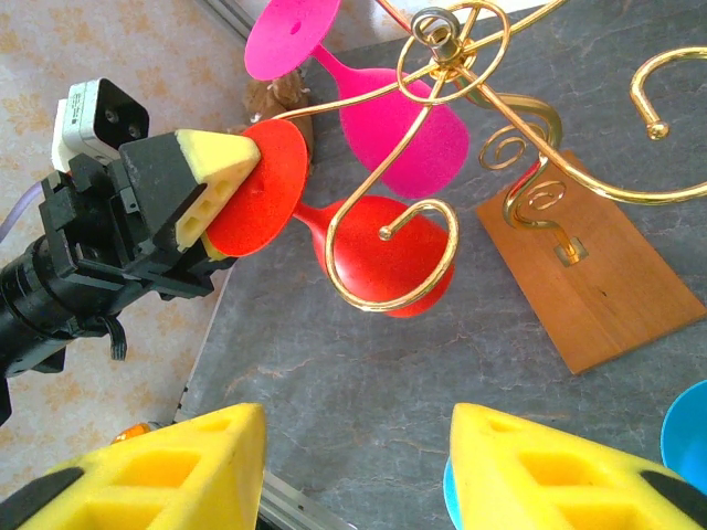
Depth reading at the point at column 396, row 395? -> The point at column 396, row 395 sits about 51.2 cm away.
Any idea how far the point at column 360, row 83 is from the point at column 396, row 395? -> My estimate is 35.8 cm.
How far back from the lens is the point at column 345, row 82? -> 29.3 cm.
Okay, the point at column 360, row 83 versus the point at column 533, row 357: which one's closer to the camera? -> Going with the point at column 360, row 83.
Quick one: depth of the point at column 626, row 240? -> 40.8 cm or so.
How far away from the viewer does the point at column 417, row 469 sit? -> It's 47.0 cm away.
